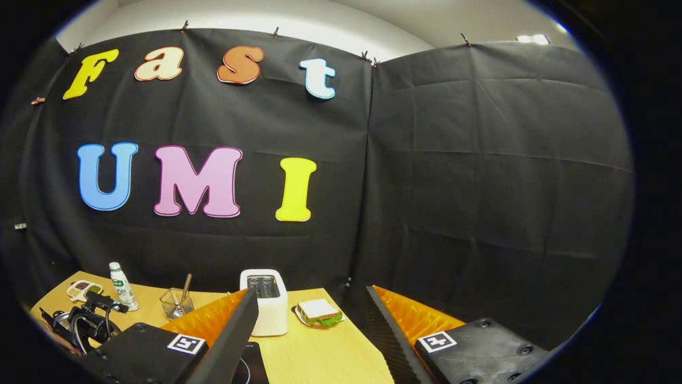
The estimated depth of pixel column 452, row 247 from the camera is 83.5 cm.
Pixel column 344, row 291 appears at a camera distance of 116.7 cm.
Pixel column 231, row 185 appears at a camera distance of 84.8 cm.
